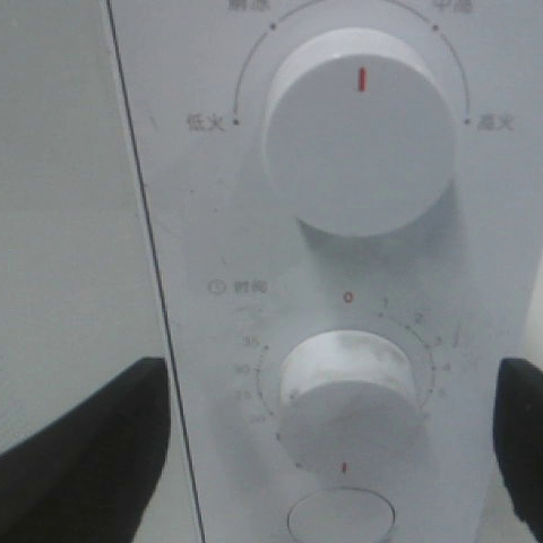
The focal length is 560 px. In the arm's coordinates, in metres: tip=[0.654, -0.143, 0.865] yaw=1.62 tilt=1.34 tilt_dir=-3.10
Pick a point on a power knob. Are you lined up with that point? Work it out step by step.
Power knob: at (359, 135)
Where the gripper would land if lowered vertically: below the picture
Offset right in the picture ≈ 0.002 m
Offset up in the picture ≈ 0.014 m
Picture right, in the arm's axes = (cos(yaw), sin(yaw)) = (cos(1.62), sin(1.62)) = (-0.049, 0.999)
Picture up, in the arm's axes = (-sin(yaw), cos(yaw)) = (-0.999, -0.049)
Move = offset right · picture right + offset up · picture up = 0.002 · (-0.049, 0.999) + 0.014 · (-0.999, -0.049) = (-0.014, 0.001) m
Goal = tip + move = (0.654, -0.143) + (-0.014, 0.001) = (0.640, -0.142) m
Distance to move = √((-0.014)² + 0.001²) = 0.014 m
Lined up (within 0.02 m)? 0.014 < 0.02, so yes
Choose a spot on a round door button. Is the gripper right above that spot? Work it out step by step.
Round door button: at (342, 519)
Where the gripper would land if lowered vertically: below the picture
Offset right in the picture ≈ 0.007 m
Offset up in the picture ≈ 0.024 m
Picture right, in the arm's axes = (cos(yaw), sin(yaw)) = (cos(1.62), sin(1.62)) = (-0.049, 0.999)
Picture up, in the arm's axes = (-sin(yaw), cos(yaw)) = (-0.999, -0.049)
Move = offset right · picture right + offset up · picture up = 0.007 · (-0.049, 0.999) + 0.024 · (-0.999, -0.049) = (-0.024, 0.006) m
Goal = tip + move = (0.654, -0.143) + (-0.024, 0.006) = (0.630, -0.137) m
Distance to move = √((-0.024)² + 0.006²) = 0.025 m
Lined up (within 0.02 m)? 0.025 ≥ 0.02, so no
